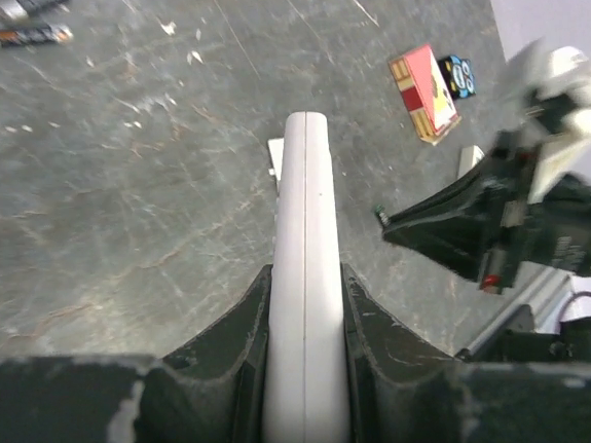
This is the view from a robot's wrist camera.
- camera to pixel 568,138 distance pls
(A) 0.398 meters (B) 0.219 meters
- B
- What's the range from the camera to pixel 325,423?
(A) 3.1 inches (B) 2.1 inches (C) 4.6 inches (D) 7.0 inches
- A
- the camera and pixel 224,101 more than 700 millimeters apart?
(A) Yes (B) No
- B
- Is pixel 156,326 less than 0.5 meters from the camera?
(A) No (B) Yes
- B
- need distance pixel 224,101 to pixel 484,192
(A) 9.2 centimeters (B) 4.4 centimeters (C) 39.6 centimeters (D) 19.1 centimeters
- D
